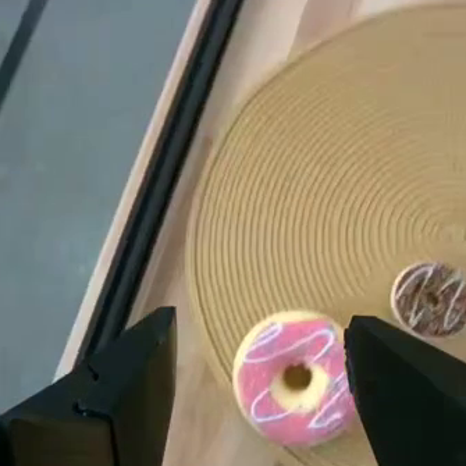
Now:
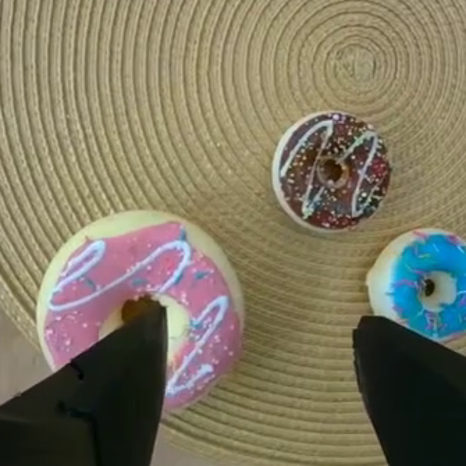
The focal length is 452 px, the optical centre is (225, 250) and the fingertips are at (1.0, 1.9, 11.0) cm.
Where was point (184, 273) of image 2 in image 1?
[329, 350]
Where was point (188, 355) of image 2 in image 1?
[326, 404]
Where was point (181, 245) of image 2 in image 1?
[329, 333]
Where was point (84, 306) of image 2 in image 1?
[265, 363]
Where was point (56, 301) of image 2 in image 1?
[249, 356]
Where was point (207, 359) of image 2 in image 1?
[339, 409]
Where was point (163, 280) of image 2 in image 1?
[316, 352]
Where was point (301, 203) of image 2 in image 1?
[408, 317]
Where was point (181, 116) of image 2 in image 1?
[333, 256]
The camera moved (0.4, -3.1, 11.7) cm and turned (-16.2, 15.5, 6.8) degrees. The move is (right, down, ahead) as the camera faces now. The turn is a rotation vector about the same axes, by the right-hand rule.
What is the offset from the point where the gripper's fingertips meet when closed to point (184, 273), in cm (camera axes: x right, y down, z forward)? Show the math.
Same point in image 1: (329, 350)
Lens distortion: small
With the camera's turn undone = (329, 350) rotated by (16.2, -15.5, -6.8) degrees = (207, 214)
Disparity in y = 214 − 273 = -59 px
Pixels from centre = 214 − 250 = -36 px
Depth = (focal length × move down − pixels from centre × move ahead) ÷ disparity = (452 × (-3.1) − (-36) × 11.7) ÷ (-59) = (-1401.2 − (-421.2)) ÷ (-59) = -980 ÷ (-59) = 16.6 cm
Right of the camera = (x − centre x) × depth ÷ focal length = (184 − 225) × 16.6 ÷ 452 = -1.5 cm
Down from the camera = (y − centre y) × depth ÷ focal length = (273 − 250) × 16.6 ÷ 452 = 0.8 cm
From the fingertips = (right, down, depth) − fingertips = (-1.5, 0.8, 16.6) − (1.0, 1.9, 11.0) = (-2.5, -1.1, 5.6) cm
Between the fingers? no
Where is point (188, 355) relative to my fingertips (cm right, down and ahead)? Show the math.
Same point in image 1: (326, 404)
Lens distortion: small
With the camera's turn undone = (326, 404) rotated by (16.2, -15.5, -6.8) degrees = (209, 263)
Disparity in y = 263 − 355 = -92 px
Pixels from centre = 263 − 250 = 13 px
Depth = (focal length × move down − pixels from centre × move ahead) ÷ disparity = (452 × (-3.1) − 13 × 11.7) ÷ (-92) = (-1401.2 − 152.1) ÷ (-92) = -1553.3 ÷ (-92) = 16.9 cm
Right of the camera = (x − centre x) × depth ÷ focal length = (188 − 225) × 16.9 ÷ 452 = -1.4 cm
Down from the camera = (y − centre y) × depth ÷ focal length = (355 − 250) × 16.9 ÷ 452 = 3.9 cm
From the fingertips = (right, down, depth) − fingertips = (-1.4, 3.9, 16.9) − (1.0, 1.9, 11.0) = (-2.4, 2.0, 5.9) cm
Between the fingers? no
